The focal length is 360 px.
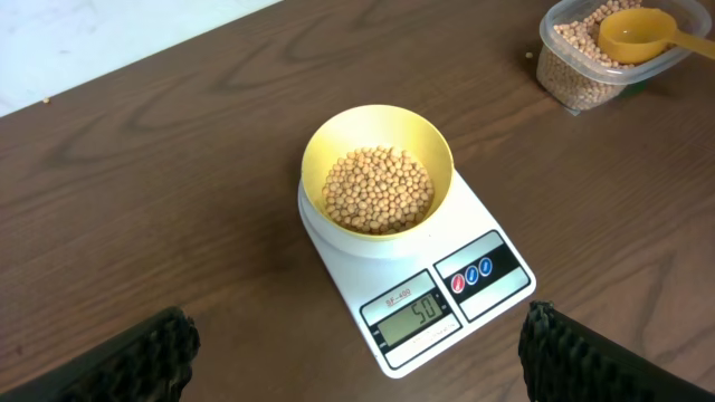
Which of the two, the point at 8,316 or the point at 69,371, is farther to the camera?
the point at 8,316

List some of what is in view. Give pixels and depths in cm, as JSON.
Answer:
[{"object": "screen", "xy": [412, 315], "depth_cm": 29.8}, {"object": "bowl", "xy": [380, 123], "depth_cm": 32.2}, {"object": "scale", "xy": [334, 251], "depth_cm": 32.0}]

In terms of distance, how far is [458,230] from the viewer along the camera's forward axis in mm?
326

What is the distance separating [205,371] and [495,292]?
253 mm

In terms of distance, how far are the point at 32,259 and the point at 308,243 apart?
270mm

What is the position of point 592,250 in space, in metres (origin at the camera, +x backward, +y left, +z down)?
(-0.334, -0.216, 0.046)

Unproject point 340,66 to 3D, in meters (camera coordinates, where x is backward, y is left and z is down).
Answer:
(-0.451, 0.024, -0.168)

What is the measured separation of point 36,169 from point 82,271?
149 millimetres

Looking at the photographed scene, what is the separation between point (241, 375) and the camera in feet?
0.979

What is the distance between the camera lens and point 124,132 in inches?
16.34

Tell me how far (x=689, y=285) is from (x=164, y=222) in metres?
0.492

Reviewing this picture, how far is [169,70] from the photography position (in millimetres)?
456

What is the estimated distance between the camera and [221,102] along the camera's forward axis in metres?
0.431

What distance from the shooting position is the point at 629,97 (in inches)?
16.35

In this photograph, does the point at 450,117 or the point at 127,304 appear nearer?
the point at 127,304

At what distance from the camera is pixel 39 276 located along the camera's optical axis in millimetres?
341

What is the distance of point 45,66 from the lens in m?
0.415

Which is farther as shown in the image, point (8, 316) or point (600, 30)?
point (600, 30)
